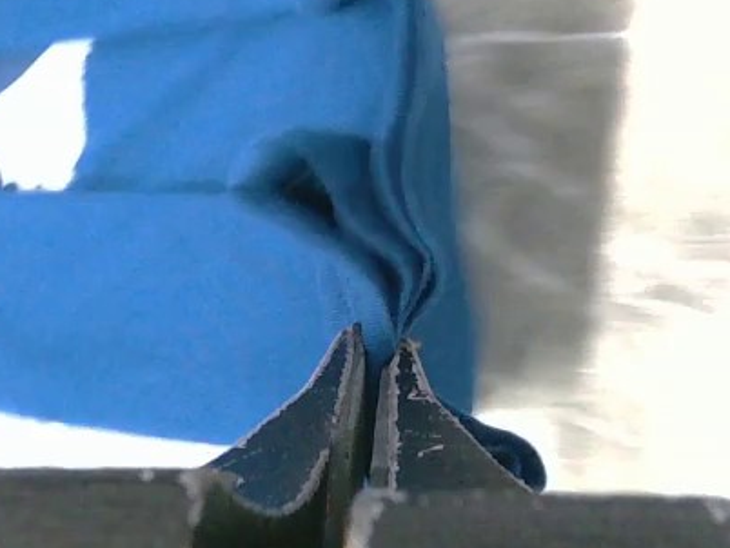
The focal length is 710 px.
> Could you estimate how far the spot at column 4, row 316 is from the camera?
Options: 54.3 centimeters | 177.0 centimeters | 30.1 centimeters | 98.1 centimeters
30.1 centimeters
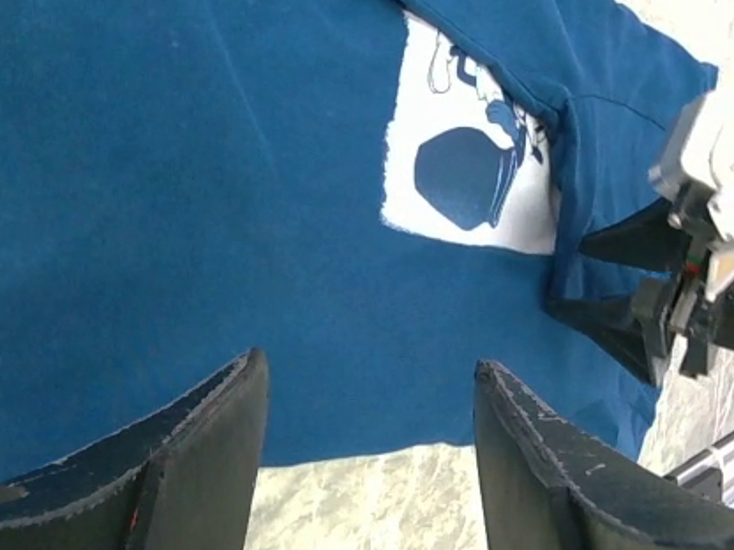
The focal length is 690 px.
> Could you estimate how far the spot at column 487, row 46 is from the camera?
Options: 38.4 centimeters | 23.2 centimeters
38.4 centimeters
